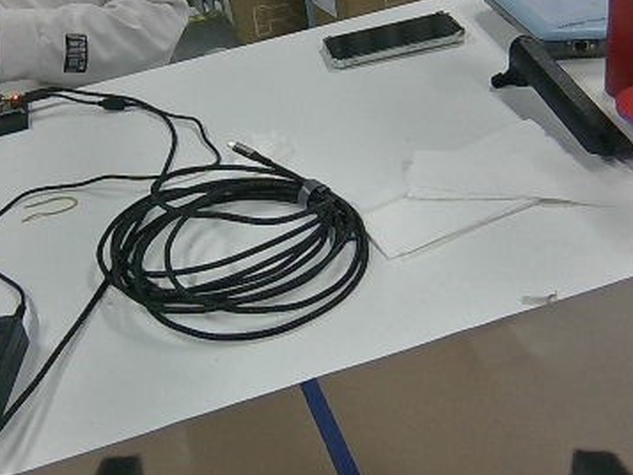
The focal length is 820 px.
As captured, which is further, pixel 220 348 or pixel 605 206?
pixel 605 206

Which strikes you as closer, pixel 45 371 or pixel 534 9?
pixel 45 371

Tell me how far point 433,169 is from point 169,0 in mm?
718

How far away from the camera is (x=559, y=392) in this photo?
436 millimetres

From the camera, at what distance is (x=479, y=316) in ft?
1.98

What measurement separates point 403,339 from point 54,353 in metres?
0.26

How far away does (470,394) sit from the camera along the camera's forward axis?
44.3cm

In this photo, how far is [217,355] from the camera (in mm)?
608

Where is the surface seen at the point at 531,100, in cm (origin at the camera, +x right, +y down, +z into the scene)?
(22.0, -14.1, 84.4)

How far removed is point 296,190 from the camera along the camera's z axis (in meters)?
0.74

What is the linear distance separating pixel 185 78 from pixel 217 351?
1.639ft

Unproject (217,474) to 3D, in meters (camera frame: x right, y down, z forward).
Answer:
(-0.050, 0.119, 0.424)

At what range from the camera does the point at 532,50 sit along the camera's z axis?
0.84m

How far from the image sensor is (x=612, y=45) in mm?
798

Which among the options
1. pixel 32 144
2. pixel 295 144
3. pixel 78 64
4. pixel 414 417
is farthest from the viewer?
pixel 78 64

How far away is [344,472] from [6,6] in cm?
105.4

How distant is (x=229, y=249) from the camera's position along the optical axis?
2.316ft

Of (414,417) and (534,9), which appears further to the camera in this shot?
(534,9)

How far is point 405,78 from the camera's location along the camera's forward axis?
3.035 feet

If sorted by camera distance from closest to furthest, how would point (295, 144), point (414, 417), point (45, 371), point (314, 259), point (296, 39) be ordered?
point (414, 417) < point (45, 371) < point (314, 259) < point (295, 144) < point (296, 39)

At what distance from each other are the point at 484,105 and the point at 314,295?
32.6 cm

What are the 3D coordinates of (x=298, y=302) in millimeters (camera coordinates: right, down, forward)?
(-14, 49, 635)

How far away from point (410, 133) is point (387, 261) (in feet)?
0.66
